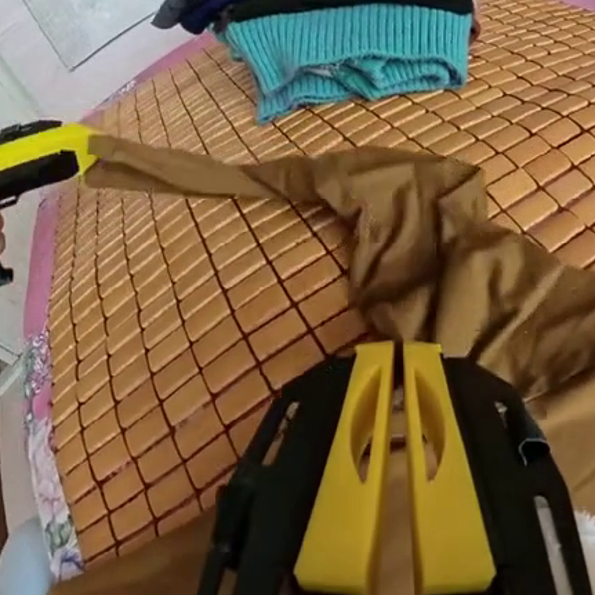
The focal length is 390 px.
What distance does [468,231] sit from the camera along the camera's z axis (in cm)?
23.7

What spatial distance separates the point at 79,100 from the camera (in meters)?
0.742

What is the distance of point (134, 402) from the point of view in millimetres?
295

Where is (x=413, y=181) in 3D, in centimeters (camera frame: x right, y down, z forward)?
(8.3, -8.9, 27.7)

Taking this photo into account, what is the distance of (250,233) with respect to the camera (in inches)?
13.23

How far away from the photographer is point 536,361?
183mm

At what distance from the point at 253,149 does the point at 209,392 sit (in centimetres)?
26.8

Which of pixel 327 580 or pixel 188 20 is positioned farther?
pixel 188 20

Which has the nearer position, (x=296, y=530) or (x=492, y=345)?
(x=296, y=530)

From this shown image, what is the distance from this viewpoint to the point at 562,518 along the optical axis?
5.2 cm

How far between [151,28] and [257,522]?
3.043ft

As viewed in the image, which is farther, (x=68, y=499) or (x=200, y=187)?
(x=200, y=187)

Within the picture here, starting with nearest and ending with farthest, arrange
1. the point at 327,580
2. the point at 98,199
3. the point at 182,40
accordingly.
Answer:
the point at 327,580 → the point at 98,199 → the point at 182,40

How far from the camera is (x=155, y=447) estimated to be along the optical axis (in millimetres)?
269

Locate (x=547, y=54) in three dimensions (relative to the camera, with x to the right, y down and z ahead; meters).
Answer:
(0.281, -0.312, 0.360)

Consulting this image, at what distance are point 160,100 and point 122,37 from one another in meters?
0.237

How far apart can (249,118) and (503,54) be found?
1.045 ft

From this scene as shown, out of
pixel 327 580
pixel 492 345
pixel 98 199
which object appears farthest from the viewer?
pixel 98 199

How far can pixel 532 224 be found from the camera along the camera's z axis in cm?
24.4

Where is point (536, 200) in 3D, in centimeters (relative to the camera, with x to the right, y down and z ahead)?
(17.5, -7.8, 25.1)

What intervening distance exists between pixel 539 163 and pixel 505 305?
6.04 inches

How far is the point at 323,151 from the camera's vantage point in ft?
1.216
